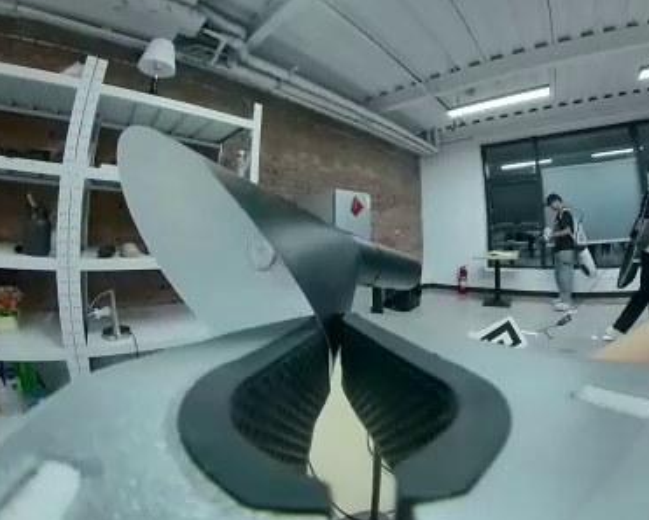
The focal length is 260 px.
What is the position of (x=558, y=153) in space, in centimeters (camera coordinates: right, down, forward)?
(356.3, -138.3, 294.1)

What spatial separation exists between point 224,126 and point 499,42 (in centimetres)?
241.9

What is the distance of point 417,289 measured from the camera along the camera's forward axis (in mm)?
3564

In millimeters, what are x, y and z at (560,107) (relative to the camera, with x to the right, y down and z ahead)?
(3400, -1921, 2528)

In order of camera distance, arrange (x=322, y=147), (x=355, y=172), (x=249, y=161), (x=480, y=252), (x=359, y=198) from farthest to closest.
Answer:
(x=480, y=252) > (x=355, y=172) > (x=322, y=147) > (x=359, y=198) > (x=249, y=161)

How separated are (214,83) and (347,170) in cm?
176.6

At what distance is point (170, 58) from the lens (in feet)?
3.26

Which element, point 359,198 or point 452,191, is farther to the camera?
point 452,191

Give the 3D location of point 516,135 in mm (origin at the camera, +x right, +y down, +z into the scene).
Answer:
(3021, -1758, 3203)

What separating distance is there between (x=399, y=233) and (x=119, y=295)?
350.9 centimetres

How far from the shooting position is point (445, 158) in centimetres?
402.8

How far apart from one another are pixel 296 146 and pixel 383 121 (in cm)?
115.7

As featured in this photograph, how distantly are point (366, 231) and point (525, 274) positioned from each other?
114.45 inches

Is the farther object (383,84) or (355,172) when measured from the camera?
(355,172)

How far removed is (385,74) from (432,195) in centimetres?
250.8

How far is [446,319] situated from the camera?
9.946 ft

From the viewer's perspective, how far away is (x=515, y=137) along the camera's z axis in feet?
10.67

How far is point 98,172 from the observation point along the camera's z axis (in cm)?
90.3

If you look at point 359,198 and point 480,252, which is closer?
point 359,198

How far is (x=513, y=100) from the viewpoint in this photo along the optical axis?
198.0cm

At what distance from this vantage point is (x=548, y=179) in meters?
3.14

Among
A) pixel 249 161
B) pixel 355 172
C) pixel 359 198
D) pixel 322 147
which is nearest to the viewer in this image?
pixel 249 161

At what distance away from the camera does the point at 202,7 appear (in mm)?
1128
